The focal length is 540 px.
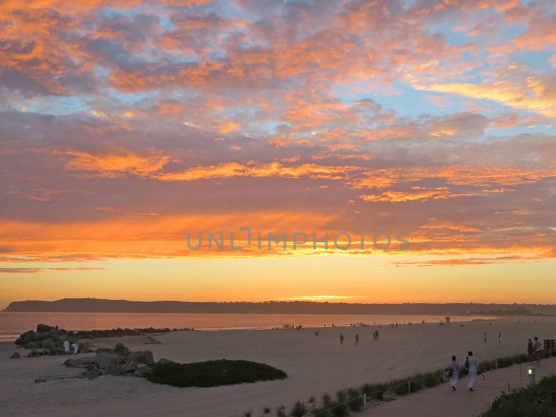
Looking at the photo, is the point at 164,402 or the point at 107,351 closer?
the point at 164,402

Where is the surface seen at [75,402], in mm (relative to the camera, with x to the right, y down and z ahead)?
(-7997, 7680, 21406)

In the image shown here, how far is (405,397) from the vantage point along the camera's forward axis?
19046 mm

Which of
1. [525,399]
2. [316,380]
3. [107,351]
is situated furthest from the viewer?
[107,351]

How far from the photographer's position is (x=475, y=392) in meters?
19.3

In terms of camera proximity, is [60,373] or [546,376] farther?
[60,373]

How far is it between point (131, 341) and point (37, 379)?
4369 cm

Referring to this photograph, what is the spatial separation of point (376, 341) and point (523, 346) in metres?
17.5

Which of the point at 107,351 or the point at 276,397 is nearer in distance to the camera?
the point at 276,397

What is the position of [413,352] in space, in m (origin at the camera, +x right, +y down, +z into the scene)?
(12.03, 12.81, 47.18)

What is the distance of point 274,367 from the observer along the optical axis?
34658mm

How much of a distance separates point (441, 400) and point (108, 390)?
14.4 m

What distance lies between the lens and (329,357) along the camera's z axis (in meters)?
44.3

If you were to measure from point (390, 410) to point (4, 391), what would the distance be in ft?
57.2

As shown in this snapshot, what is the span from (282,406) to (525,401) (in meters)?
8.48

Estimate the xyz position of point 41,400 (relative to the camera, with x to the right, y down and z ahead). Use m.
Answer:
(-9.48, 7.74, 21.83)

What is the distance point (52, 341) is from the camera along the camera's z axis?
5314 centimetres

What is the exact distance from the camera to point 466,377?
23964 millimetres

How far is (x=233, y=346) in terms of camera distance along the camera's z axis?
192ft

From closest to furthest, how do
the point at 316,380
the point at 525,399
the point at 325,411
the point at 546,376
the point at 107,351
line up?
the point at 525,399 < the point at 325,411 < the point at 546,376 < the point at 316,380 < the point at 107,351

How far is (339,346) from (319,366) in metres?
21.3

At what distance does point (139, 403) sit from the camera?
21.0 m

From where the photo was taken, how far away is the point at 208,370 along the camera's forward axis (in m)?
29.2
